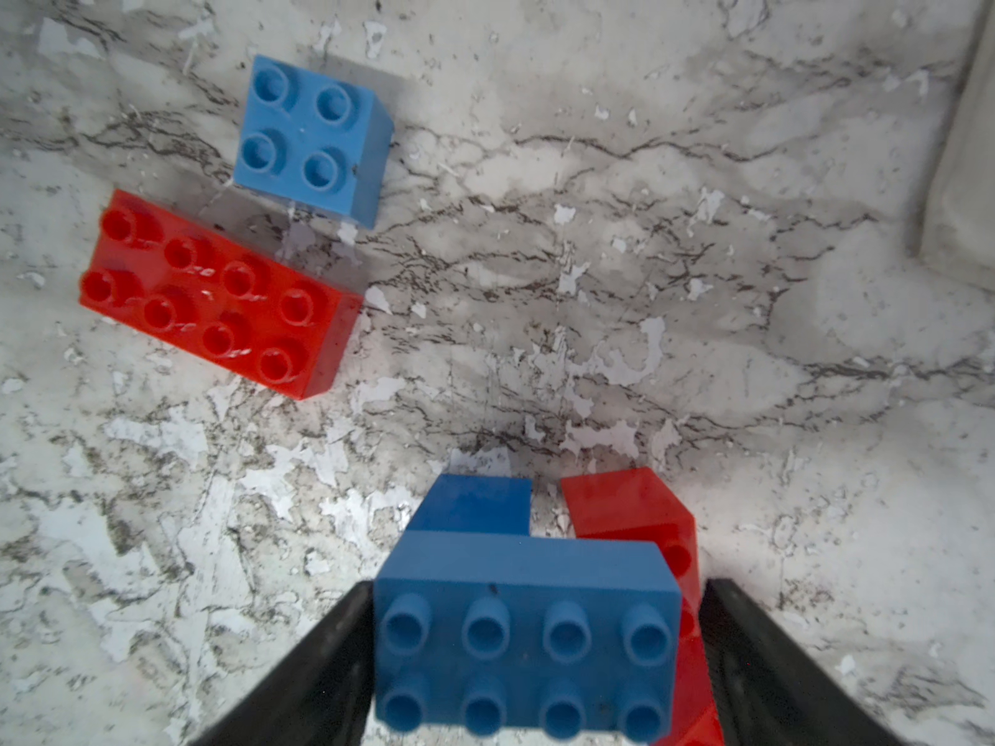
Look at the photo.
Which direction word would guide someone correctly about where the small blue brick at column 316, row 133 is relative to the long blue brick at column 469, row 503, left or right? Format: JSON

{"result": "left"}

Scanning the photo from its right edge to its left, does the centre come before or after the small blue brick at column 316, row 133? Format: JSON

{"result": "before"}

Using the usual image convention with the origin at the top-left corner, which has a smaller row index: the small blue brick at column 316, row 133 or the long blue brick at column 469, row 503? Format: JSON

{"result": "the small blue brick"}

